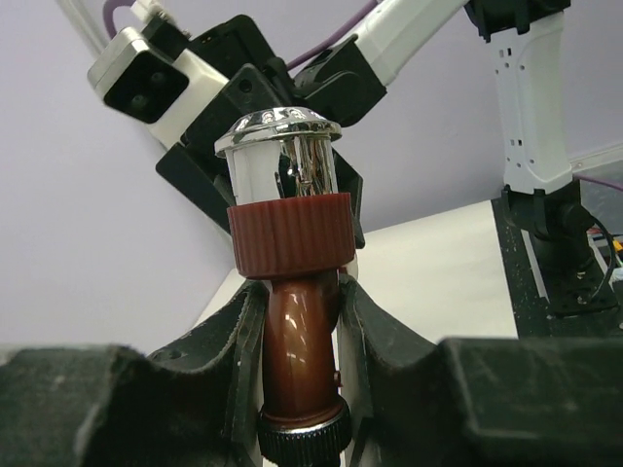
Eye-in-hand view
[INFO] the surface at (54, 83) distance from the surface at (579, 176): 1038 mm
[INFO] the surface at (591, 63) distance from the surface at (333, 207): 776 mm
[INFO] the surface at (170, 298) distance from the surface at (577, 252): 797 mm
[INFO] viewer distance to the surface at (579, 176): 702 mm
[INFO] range to the surface at (333, 207): 103 mm
